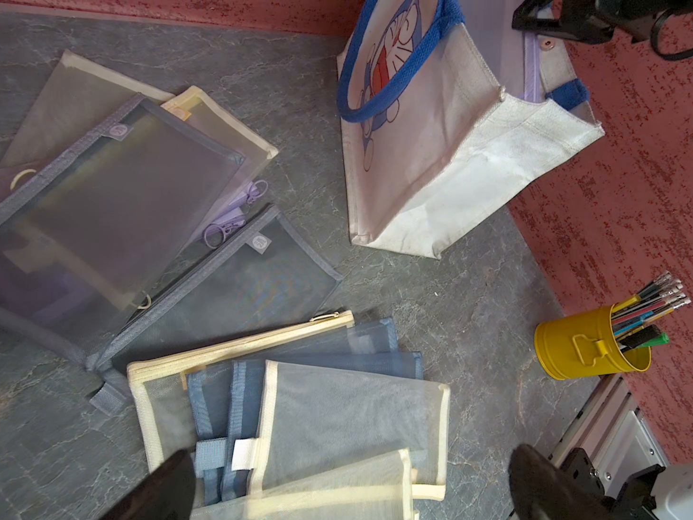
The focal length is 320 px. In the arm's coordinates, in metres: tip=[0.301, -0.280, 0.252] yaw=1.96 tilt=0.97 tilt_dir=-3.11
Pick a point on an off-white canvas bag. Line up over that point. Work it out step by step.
Off-white canvas bag: at (444, 161)
Where the gripper would land: (239, 441)
Gap right in the image ≈ 0.129 m
Gap up in the image ≈ 0.219 m
Image right, in the arm's axes = (cos(yaw), sin(yaw)) = (cos(1.96), sin(1.96)) = (-0.379, 0.925)
Image up, in the arm's axes = (-sin(yaw), cos(yaw)) = (-0.925, -0.379)
Move = gap right * image right + gap up * image up = 0.129 * (-0.379, 0.925) + 0.219 * (-0.925, -0.379) = (-0.251, 0.036) m
Goal = tip + move = (0.301, -0.280) + (-0.251, 0.036) = (0.050, -0.244) m
Distance to move = sqrt((-0.251)^2 + 0.036^2) = 0.254 m
Lined up to begin with (within 0.02 m)? 0.254 >= 0.02, so no
